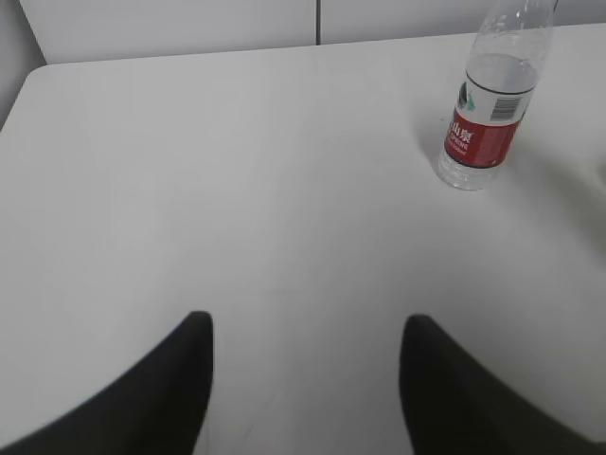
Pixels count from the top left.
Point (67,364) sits 15 inches from the camera.
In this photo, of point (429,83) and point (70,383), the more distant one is point (429,83).
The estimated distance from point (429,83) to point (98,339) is 20 inches.
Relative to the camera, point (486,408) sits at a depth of 3 inches.
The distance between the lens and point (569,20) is 30 inches.
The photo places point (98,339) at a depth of 15 inches.
